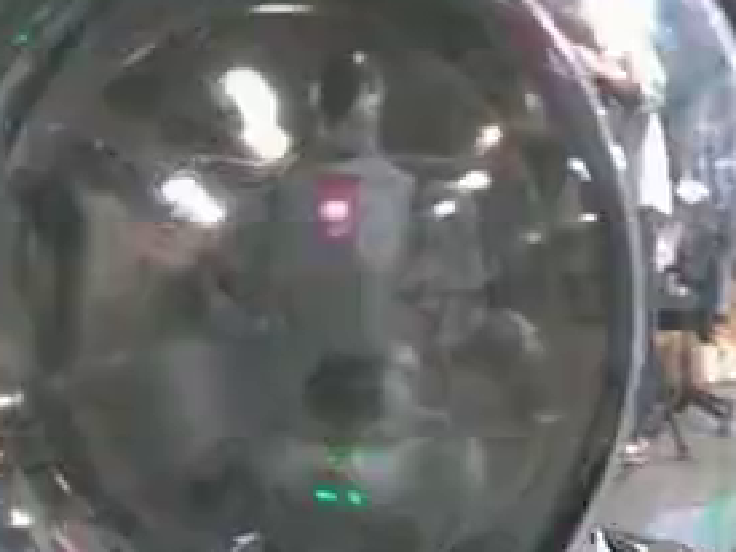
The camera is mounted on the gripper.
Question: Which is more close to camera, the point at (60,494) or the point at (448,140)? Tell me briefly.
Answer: The point at (448,140), by the look of it.

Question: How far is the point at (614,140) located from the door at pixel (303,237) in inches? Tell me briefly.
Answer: 7.2 inches

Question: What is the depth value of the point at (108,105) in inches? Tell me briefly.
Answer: I'd say 21.4 inches.

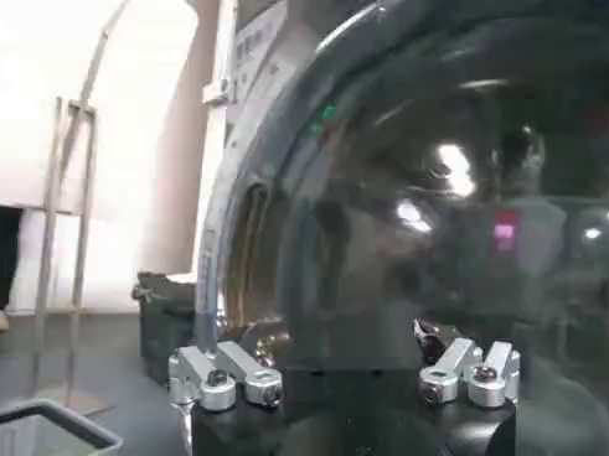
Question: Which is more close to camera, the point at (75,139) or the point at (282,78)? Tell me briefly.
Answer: The point at (282,78), by the look of it.

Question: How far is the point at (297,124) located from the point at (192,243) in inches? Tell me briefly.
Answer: 102.9 inches

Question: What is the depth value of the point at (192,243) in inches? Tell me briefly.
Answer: I'd say 113.8 inches.

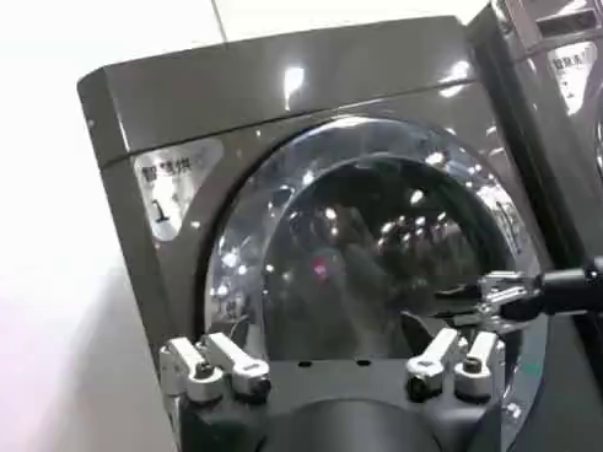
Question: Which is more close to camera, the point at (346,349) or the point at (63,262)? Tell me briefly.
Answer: The point at (346,349), by the look of it.

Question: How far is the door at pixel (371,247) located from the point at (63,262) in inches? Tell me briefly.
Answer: 36.7 inches

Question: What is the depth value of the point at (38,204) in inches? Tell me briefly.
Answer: I'd say 46.1 inches.

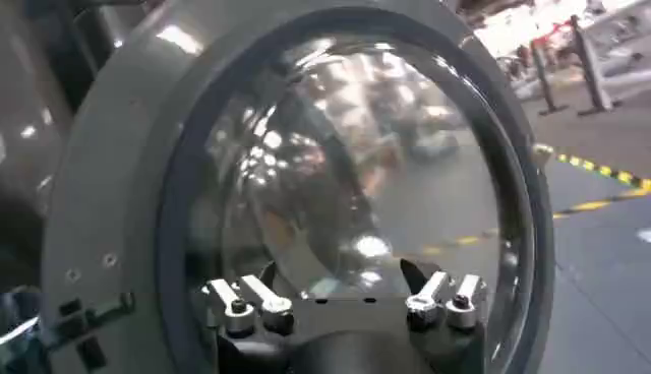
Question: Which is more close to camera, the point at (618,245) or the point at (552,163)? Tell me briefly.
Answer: The point at (618,245), by the look of it.

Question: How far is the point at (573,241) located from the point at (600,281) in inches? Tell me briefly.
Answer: 12.0 inches

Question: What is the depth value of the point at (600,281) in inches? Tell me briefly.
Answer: I'd say 38.1 inches.

